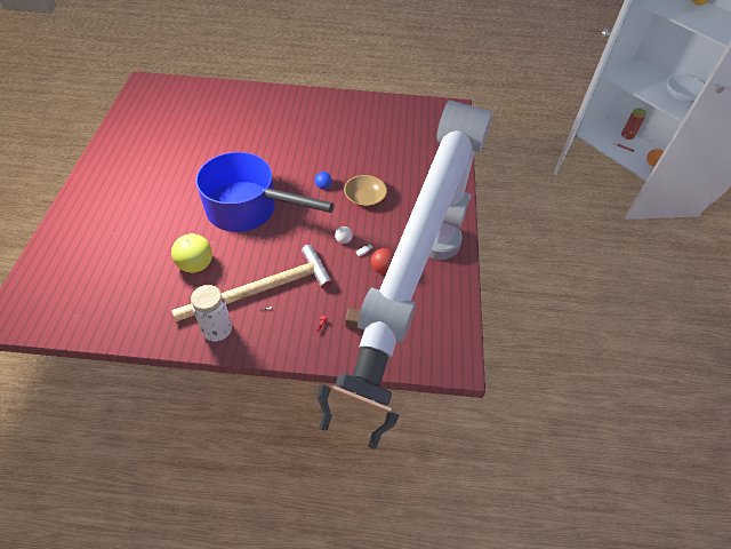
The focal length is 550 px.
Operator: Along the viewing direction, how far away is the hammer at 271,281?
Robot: 1.15 metres
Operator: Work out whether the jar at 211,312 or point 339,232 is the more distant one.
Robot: Point 339,232
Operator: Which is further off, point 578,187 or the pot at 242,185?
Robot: Point 578,187
